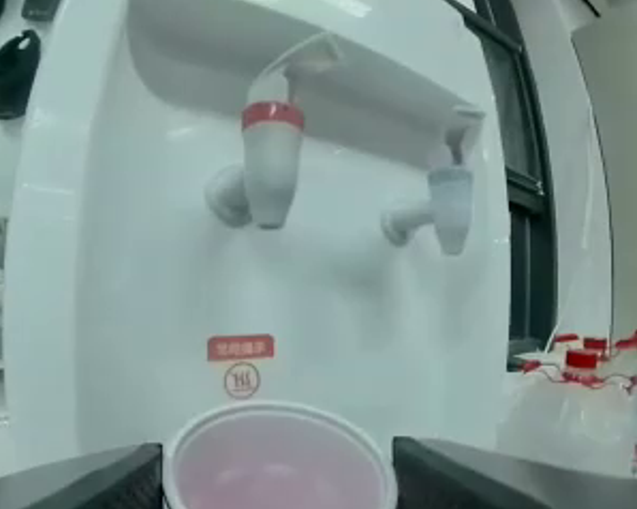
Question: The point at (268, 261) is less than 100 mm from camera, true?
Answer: no

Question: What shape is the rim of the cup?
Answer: Round

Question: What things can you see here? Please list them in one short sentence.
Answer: I can see a white water dispenser with two taps, a cup held in a gripper, some red-capped containers and a dark window frame.

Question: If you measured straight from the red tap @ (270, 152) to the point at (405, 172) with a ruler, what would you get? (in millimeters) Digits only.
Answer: 136

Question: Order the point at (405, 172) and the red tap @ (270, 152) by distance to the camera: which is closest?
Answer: red tap @ (270, 152)

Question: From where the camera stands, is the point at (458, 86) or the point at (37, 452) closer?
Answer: point at (37, 452)

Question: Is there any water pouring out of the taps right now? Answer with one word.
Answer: No

